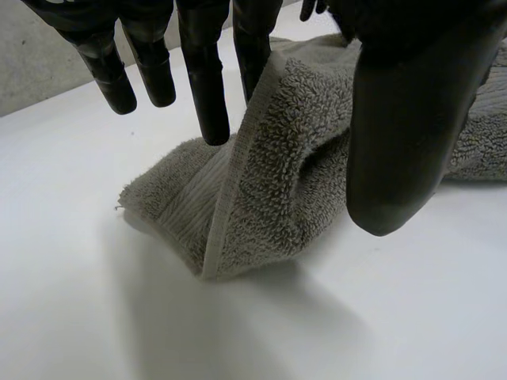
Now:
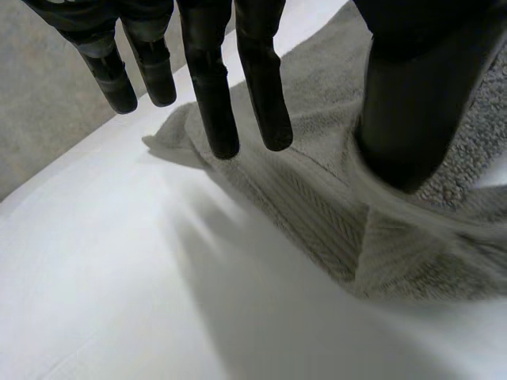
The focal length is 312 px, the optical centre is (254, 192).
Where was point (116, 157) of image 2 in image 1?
[11, 157]
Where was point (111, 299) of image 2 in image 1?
out of view
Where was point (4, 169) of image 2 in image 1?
out of view
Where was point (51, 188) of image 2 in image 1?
out of view
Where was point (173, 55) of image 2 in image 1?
hidden
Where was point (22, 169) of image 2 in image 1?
out of view
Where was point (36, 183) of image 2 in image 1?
out of view
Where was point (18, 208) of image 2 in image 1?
out of view
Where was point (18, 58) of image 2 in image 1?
out of view
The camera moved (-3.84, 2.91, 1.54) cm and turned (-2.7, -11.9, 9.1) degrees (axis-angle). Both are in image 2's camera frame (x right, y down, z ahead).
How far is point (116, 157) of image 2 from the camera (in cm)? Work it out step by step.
Match in image 1: (11, 157)
Lens distortion: small
Without the rotation = (11, 157) rotated by (2.7, 11.9, -9.1) degrees = (98, 177)
Shift in y = 177 − 157 = 20 px
Pixels from centre = 177 − 192 = -15 px
Depth = (focal length × move down − pixels from centre × move ahead) ÷ shift = (312 × 2.91 − (-15) × 1.54) ÷ 20 = (907.92 − (-23.1)) ÷ 20 = 931.02 ÷ 20 = 46.6 cm
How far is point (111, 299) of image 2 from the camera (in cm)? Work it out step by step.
Match in image 1: out of view, so can't triangulate
Depth by eye ≈ 26.1 cm
